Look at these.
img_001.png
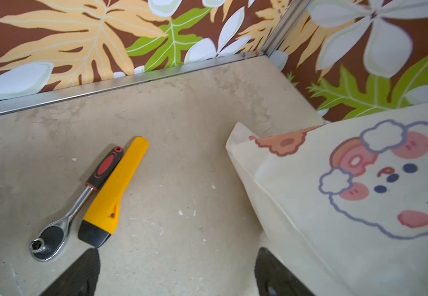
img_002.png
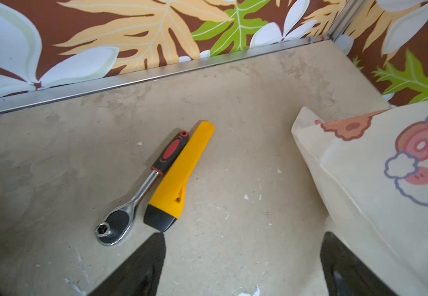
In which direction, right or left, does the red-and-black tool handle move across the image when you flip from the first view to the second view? Right
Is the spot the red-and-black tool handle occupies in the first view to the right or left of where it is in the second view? Left
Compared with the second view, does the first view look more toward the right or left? Right
